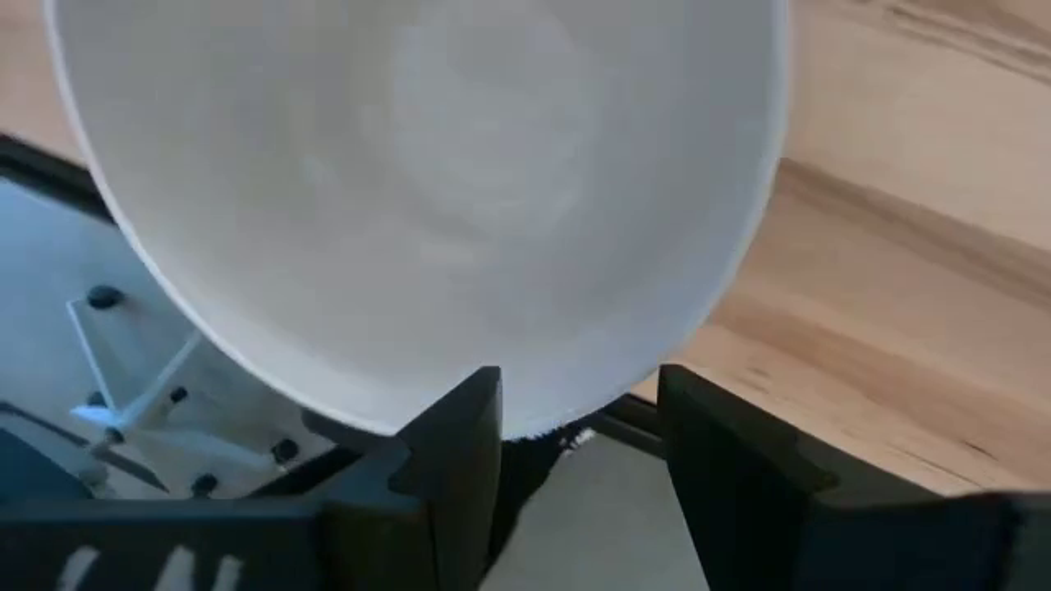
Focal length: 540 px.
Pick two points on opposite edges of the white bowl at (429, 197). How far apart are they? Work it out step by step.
Real size: about 14.3 cm
Edge pixels: (117, 219), (759, 219)
Size in the image = 759 - 117 = 642 px
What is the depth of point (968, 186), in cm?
14.8
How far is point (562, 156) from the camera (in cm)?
17.0
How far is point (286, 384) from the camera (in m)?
0.138
